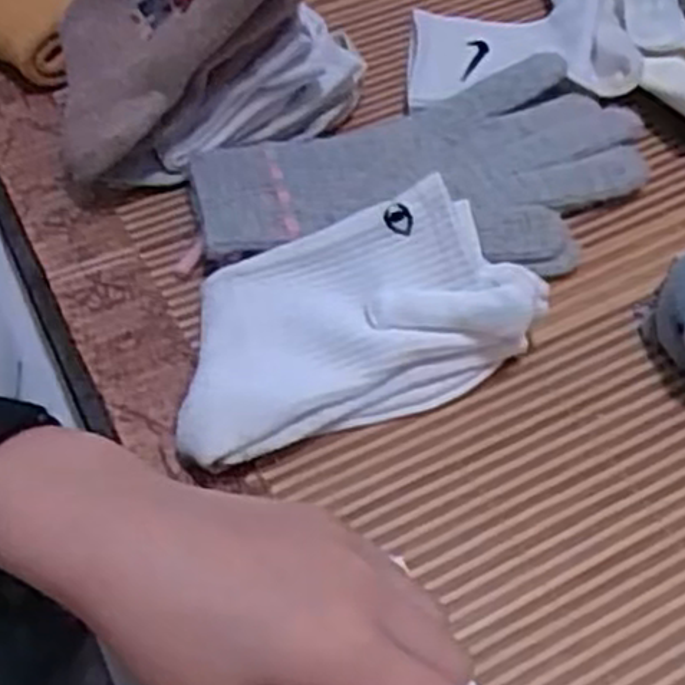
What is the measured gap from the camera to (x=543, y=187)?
487 mm

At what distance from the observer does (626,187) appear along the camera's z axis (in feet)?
1.61

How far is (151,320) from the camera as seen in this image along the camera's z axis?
0.46m

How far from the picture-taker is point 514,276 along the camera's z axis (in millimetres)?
414

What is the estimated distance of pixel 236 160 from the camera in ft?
1.63

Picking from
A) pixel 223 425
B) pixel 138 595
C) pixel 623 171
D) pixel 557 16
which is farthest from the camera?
pixel 557 16

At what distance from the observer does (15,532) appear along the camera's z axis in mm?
301

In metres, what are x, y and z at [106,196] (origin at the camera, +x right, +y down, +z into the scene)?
(-0.117, -0.073, 0.504)

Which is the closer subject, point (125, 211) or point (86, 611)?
point (86, 611)

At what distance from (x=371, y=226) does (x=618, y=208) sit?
0.464 feet

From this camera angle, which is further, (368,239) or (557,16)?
(557,16)

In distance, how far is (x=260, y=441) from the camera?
0.40 metres

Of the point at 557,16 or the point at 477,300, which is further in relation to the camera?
the point at 557,16

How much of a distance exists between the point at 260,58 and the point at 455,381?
7.24 inches

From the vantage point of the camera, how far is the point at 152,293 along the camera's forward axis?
1.534 ft

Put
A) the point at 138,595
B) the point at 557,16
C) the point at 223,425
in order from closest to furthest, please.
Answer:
the point at 138,595
the point at 223,425
the point at 557,16

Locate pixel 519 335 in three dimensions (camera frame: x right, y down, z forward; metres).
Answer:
(0.072, -0.003, 0.417)

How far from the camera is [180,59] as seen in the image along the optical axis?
461 millimetres

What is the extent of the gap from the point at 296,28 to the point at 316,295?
141mm

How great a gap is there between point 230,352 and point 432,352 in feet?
0.27

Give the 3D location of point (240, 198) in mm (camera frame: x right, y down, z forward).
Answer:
(-48, -67, 474)

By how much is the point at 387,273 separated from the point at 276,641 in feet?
0.56
